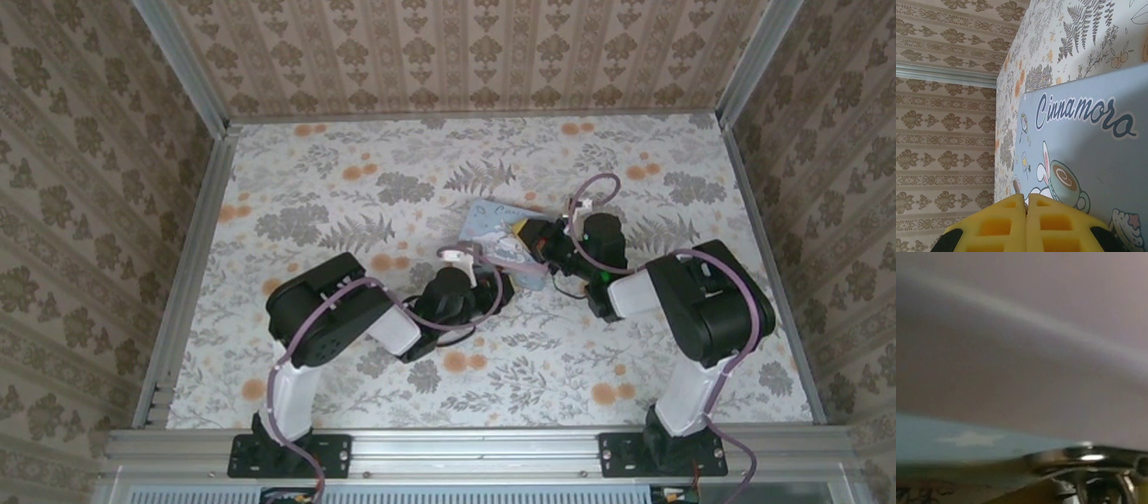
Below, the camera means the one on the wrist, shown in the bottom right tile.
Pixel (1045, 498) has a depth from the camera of three inches.
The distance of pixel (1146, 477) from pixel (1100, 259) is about two inches.
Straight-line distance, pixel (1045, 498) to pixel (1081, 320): two inches.
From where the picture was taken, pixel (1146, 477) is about three inches away.
